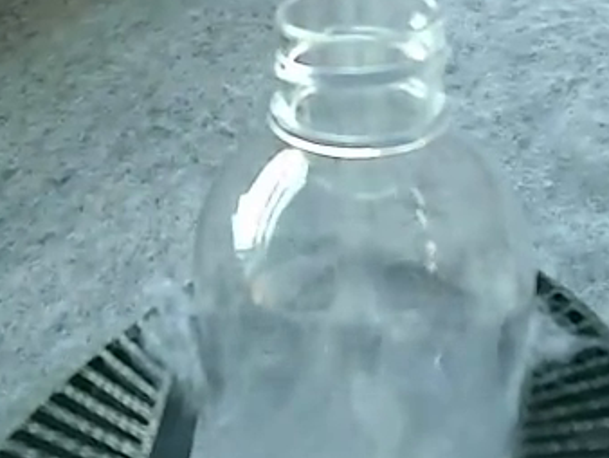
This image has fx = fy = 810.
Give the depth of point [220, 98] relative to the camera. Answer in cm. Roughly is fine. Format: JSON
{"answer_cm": 33}

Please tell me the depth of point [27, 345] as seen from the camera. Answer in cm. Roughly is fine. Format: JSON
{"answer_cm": 26}

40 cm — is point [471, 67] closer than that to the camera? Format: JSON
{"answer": true}

